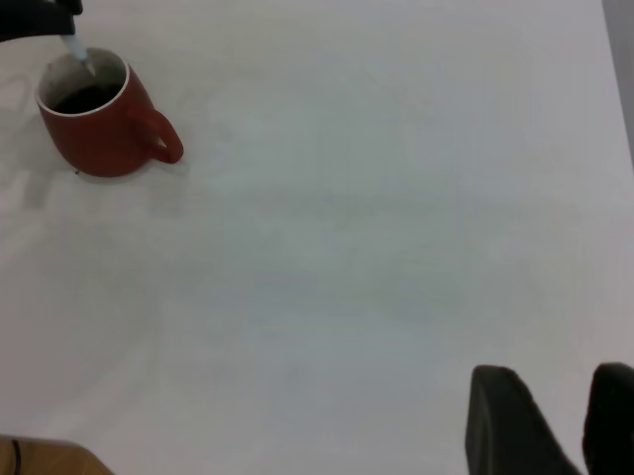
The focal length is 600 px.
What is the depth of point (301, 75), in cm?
63.7
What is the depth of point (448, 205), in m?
0.56
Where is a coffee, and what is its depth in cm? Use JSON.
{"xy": [86, 99], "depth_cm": 54.7}
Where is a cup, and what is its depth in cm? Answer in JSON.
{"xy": [106, 141], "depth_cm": 51.6}
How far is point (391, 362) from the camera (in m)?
0.48
